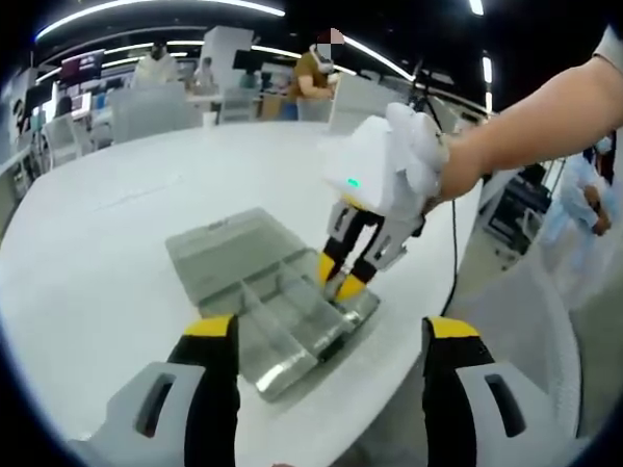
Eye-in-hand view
[INFO] farther-by the spot at (x=361, y=118) vs the spot at (x=380, y=362): 1036mm.
[INFO] far object the spot at (x=430, y=301) vs the spot at (x=285, y=219): The spot at (x=285, y=219).
[INFO] more remote of the spot at (x=481, y=349) and the spot at (x=243, y=195): The spot at (x=243, y=195).
[INFO] the spot at (x=360, y=121) distance from lens: 1256mm.
[INFO] Euclidean the spot at (x=380, y=362)–the spot at (x=430, y=301): 143mm.
[INFO] measured distance the spot at (x=243, y=195) to the spot at (x=361, y=118): 1127mm.
